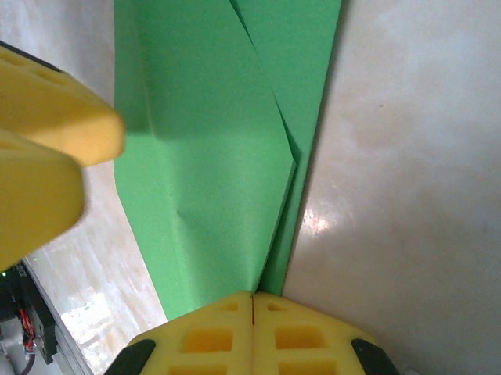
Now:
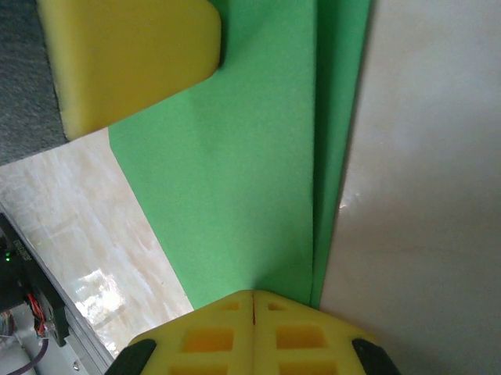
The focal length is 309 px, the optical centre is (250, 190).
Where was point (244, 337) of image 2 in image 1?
on the gripper
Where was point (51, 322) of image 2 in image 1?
[40, 339]
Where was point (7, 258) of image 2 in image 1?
[3, 273]
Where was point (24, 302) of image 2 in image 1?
[16, 317]
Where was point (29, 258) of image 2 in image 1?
[25, 274]
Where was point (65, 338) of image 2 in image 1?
[52, 356]
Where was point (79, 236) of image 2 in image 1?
[74, 261]
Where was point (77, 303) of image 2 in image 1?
[67, 321]
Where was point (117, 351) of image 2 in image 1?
[101, 371]
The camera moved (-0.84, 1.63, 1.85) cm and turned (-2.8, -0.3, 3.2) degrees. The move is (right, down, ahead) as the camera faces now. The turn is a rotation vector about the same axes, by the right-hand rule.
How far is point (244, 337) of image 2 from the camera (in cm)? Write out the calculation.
Match in image 1: it moves with the camera, so can't triangulate
Depth ≈ 6.5 cm
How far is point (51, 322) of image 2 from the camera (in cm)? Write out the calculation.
Match in image 1: (40, 339)
Lens distortion: small
With the camera's turn undone = (40, 339) rotated by (2.8, 0.3, -3.2) degrees = (55, 331)
Disparity in y = 331 - 322 = 9 px, too small to triangulate
Depth ≈ 31.2 cm
